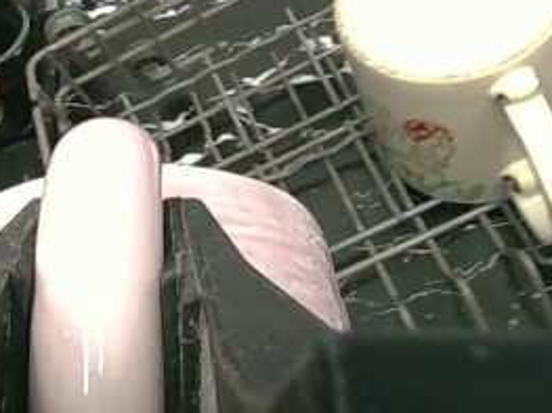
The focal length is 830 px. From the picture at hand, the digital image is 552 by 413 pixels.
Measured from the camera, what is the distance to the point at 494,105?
14.13 inches

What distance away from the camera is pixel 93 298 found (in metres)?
0.105

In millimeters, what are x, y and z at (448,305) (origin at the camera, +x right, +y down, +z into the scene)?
(83, 47, 429)

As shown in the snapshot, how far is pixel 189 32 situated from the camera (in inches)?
22.79

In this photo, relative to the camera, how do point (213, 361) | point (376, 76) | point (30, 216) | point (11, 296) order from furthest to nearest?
point (376, 76), point (30, 216), point (11, 296), point (213, 361)

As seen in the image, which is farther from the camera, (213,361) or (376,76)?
(376,76)

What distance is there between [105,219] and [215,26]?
478 mm

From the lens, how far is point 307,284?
0.166m

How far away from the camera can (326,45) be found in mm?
533

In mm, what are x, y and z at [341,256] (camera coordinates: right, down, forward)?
(34, 26, 458)

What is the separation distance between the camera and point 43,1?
2.106ft

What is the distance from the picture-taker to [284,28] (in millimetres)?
551

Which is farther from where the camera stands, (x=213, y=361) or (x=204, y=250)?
(x=204, y=250)

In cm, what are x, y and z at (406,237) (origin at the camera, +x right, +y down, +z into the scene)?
(6.7, 1.5, 45.1)

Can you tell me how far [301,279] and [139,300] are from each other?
0.203 ft

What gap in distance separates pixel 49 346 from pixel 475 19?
0.290 m

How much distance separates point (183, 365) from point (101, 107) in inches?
19.02

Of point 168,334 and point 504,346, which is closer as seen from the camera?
point 504,346

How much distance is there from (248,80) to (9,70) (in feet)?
0.645

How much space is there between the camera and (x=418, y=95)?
0.361 metres

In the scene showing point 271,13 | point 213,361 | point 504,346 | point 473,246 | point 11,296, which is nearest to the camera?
point 504,346

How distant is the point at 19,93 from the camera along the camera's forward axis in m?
0.595
